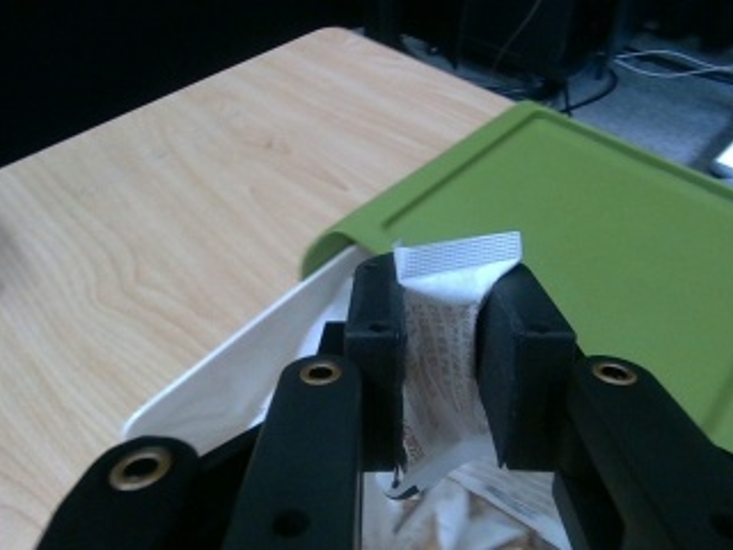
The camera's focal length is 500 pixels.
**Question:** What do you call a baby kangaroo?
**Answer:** A joey

**Question:** Work out which of the spot at pixel column 715, row 138 and the spot at pixel column 440, row 464 is closer to the camera.
**Answer:** spot at pixel column 440, row 464

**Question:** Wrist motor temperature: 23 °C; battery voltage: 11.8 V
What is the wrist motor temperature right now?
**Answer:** 23 °C

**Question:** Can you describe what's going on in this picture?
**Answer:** A black gripper is holding a small white packet with printed text over a white container that has more packets inside. A green lid or sheet covers part of the container, which sits on a light wood-grain table. Behind the table, the background is dark, with some cables on a grey floor.

**Question:** I'm checking: the green lid at column 612, row 239 further than 11 inches from the camera? (Y/N)
**Answer:** N

**Question:** Is the spot at pixel column 624, row 63 or the spot at pixel column 227, row 393 the nearer one?
**Answer:** spot at pixel column 227, row 393

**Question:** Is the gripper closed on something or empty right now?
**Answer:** Closed on a packet

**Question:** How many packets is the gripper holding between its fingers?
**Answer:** The gripper is holding one packet.

**Question:** Could you estimate how far the spot at pixel column 40, row 81 is from the camera in inches?
**Answer:** 32.2

